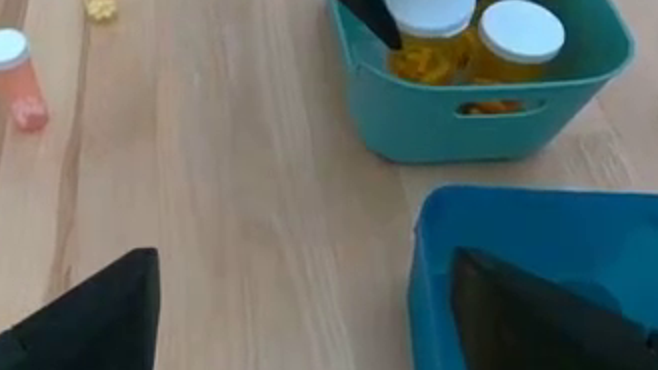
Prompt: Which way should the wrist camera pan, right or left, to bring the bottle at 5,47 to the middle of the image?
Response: left

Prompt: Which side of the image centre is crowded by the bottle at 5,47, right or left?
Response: left

